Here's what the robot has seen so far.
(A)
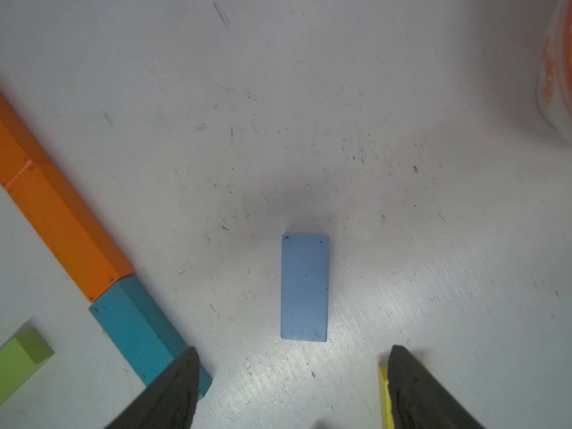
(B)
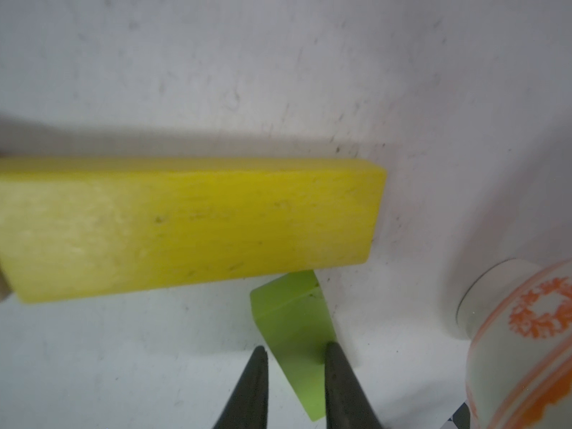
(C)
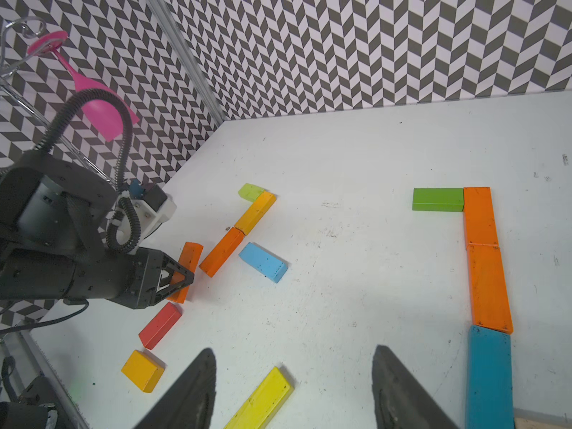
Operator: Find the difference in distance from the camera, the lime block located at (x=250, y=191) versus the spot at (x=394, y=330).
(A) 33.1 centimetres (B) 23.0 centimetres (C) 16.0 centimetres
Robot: (B)
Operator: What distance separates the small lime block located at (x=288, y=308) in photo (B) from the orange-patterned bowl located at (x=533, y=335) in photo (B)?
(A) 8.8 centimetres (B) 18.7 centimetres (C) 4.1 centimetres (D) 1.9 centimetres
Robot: (A)
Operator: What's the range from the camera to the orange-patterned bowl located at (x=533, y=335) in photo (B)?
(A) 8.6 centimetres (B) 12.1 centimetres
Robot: (A)
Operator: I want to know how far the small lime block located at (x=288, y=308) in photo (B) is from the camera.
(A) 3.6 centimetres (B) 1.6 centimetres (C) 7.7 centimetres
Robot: (C)
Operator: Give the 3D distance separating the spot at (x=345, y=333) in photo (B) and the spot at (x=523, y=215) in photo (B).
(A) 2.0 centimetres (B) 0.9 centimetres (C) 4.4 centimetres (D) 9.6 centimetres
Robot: (D)
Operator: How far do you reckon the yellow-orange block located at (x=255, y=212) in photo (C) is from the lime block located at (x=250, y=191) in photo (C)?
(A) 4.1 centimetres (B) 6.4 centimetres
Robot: (B)
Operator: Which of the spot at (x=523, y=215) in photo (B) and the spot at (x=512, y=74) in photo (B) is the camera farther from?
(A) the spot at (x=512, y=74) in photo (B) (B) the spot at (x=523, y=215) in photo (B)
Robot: (B)
